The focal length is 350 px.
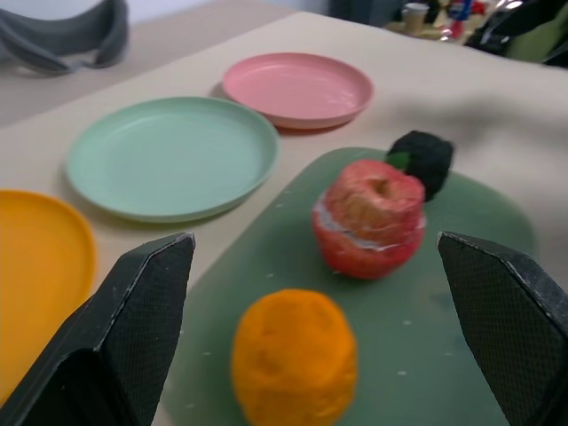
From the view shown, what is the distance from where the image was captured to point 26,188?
0.309 metres

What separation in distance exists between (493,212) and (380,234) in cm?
16.2

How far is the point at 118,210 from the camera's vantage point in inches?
10.43

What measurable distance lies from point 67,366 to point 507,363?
0.082 m

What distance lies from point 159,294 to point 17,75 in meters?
0.570

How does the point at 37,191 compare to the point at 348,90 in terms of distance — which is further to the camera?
the point at 348,90

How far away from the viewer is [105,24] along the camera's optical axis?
0.526 meters

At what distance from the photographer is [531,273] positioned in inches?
2.71

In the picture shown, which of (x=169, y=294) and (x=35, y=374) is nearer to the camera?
(x=35, y=374)

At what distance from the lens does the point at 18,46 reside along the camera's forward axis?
439 millimetres

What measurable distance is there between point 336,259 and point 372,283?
3.9 centimetres

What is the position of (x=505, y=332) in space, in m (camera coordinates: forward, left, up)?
(0.071, -0.046, -0.024)

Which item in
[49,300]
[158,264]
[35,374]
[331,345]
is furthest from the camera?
[49,300]

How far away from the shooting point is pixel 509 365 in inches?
2.77

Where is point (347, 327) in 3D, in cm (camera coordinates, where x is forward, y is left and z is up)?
(16.8, -3.0, -5.5)

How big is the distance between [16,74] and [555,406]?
64.1cm

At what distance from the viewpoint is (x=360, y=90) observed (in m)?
0.462

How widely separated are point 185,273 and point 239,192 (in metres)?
0.223

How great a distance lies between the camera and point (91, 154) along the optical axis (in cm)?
33.3

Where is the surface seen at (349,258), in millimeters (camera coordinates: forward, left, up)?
(222, -41, -28)

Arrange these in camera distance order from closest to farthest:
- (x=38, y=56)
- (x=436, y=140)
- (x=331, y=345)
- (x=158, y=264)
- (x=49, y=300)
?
(x=158, y=264) < (x=331, y=345) < (x=49, y=300) < (x=436, y=140) < (x=38, y=56)

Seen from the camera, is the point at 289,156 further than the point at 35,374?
Yes

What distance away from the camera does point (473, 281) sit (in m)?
0.083
